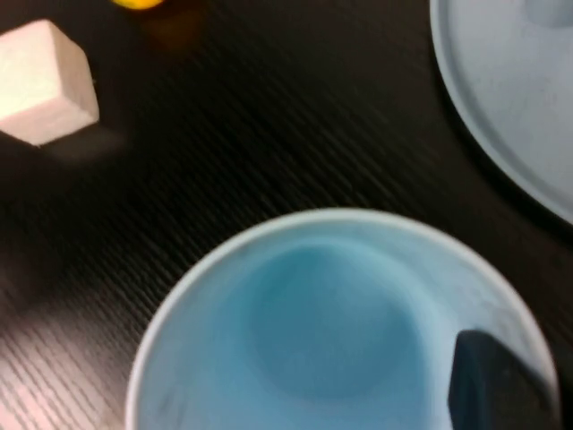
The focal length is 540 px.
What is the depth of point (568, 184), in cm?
19.3
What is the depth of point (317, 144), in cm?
22.4
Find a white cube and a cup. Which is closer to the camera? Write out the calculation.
White cube: pixel (45, 85), depth ≈ 23.3 cm
Cup: pixel (313, 332), depth ≈ 19.0 cm
Depths: 19.0 < 23.3
Closer: cup
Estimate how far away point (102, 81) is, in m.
0.251
